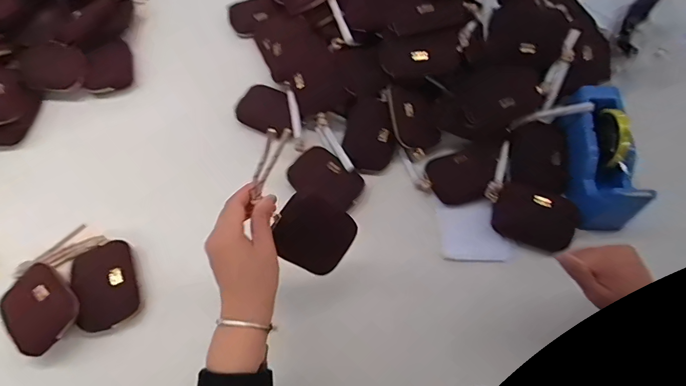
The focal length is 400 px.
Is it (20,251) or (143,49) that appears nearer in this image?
(20,251)

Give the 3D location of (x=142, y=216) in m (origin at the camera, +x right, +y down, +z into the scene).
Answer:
(-0.312, 0.036, 0.619)

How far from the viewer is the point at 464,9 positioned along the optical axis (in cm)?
61.7

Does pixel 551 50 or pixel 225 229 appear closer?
pixel 225 229

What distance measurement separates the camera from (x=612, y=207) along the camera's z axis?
21.53 inches

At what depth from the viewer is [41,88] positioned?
705mm

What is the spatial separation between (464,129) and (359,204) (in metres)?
0.212

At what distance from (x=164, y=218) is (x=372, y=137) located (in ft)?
1.158

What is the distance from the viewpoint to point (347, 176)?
24.15 inches

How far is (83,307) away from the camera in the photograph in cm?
52.4

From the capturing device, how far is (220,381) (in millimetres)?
361

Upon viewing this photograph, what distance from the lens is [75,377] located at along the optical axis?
0.504 m

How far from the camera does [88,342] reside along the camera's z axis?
0.519m

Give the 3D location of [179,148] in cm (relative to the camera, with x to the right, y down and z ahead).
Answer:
(-27.0, -7.3, 65.8)

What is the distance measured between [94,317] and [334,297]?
1.065 feet

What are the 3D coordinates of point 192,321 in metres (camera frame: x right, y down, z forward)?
(-0.218, 0.185, 0.575)

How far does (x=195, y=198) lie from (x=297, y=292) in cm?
22.1

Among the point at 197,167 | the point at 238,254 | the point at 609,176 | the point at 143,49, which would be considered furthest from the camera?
the point at 143,49

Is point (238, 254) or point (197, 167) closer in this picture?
point (238, 254)

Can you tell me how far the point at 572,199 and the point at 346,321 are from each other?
39.1cm

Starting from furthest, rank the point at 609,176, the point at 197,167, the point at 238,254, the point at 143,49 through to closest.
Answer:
the point at 143,49, the point at 197,167, the point at 609,176, the point at 238,254

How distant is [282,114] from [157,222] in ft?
0.854

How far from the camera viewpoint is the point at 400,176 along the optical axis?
2.110 feet
